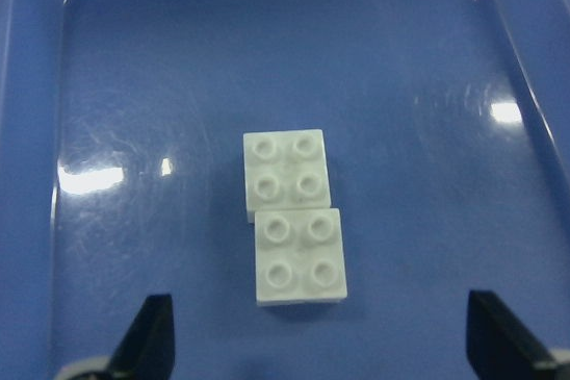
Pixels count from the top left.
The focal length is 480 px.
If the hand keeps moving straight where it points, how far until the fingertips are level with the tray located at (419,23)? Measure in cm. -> Approximately 9.2 centimeters
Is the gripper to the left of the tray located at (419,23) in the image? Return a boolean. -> True
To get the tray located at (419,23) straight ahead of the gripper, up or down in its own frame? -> Up
